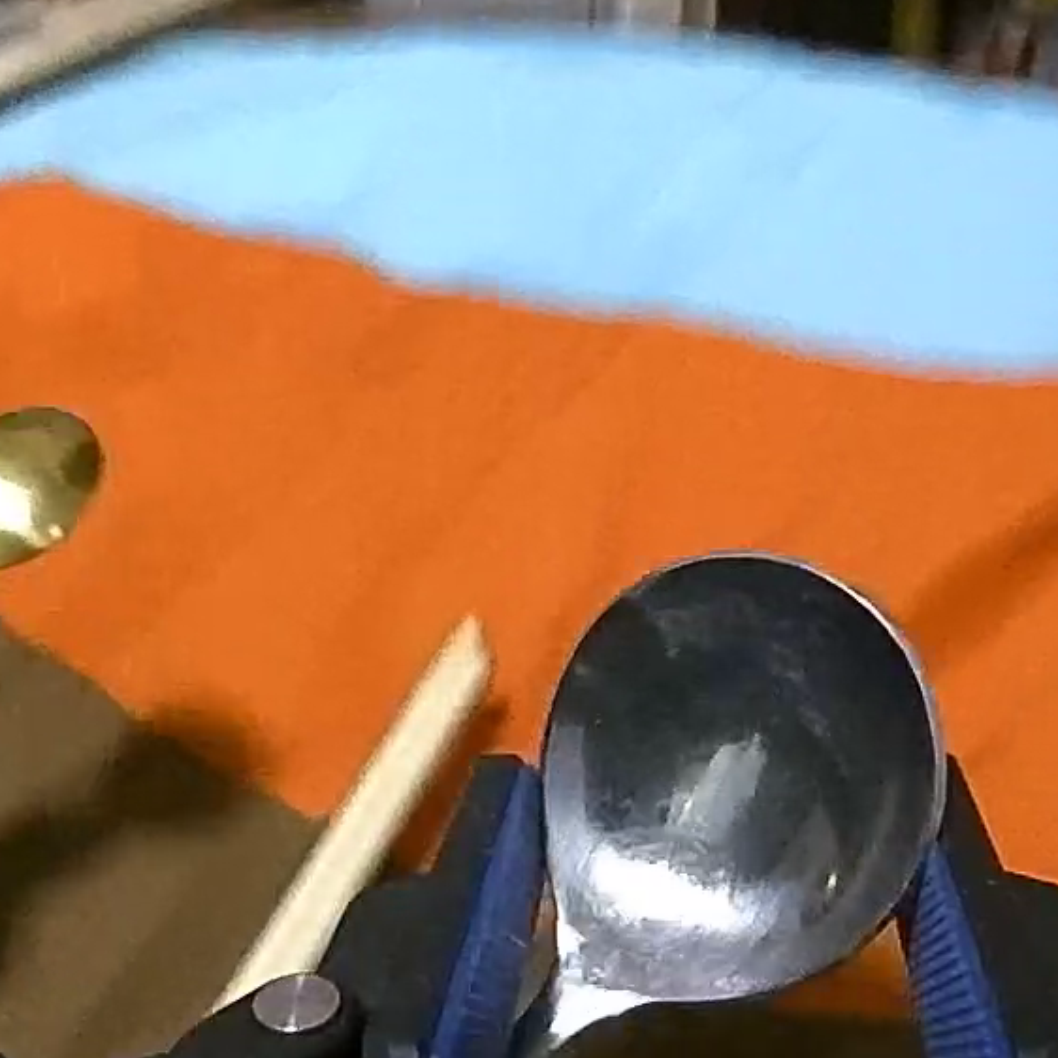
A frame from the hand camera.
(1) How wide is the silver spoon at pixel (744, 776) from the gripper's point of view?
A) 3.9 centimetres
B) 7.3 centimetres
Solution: A) 3.9 centimetres
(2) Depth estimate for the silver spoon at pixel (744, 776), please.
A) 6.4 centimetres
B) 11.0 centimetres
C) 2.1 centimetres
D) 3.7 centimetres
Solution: B) 11.0 centimetres
